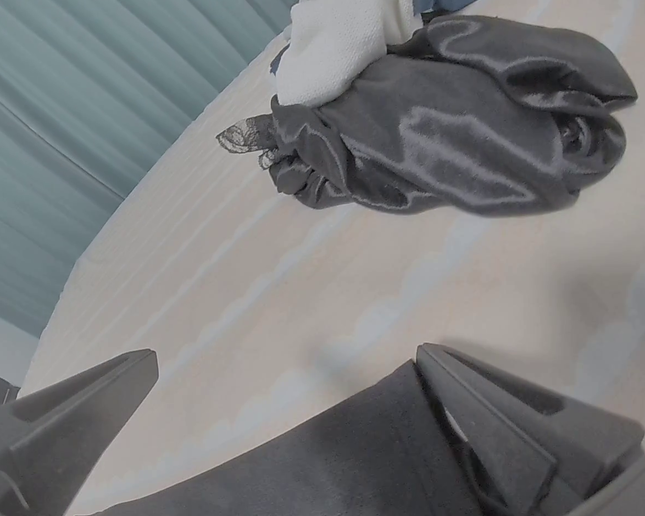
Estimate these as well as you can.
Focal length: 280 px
Please tell me the depth of the spot at pixel (460, 81) as seen from the camera.
A) 20.7 centimetres
B) 11.3 centimetres
Answer: B
Q: distance between the spot at pixel (139, 282) and the spot at pixel (257, 9)?
A) 137.6 centimetres
B) 514.9 centimetres
C) 266.2 centimetres
D) 71.2 centimetres
Answer: A
What's the depth to the spot at pixel (139, 282)?
A) 35.7 centimetres
B) 18.0 centimetres
Answer: A
Between the spot at pixel (262, 360) and the spot at pixel (67, 71), what's closest to the camera?
A) the spot at pixel (262, 360)
B) the spot at pixel (67, 71)
Answer: A
What's the distance from my viewpoint to the spot at pixel (257, 9)?
A) 200.2 centimetres
B) 101.1 centimetres
C) 396.4 centimetres
Answer: B
In this photo, does the spot at pixel (151, 98) lie less than 200 centimetres from the point the shot was taken from?
A) No
B) Yes
Answer: B
what depth is the spot at pixel (261, 415) at
A) 7.5 centimetres
B) 27.4 centimetres
C) 14.3 centimetres
Answer: C
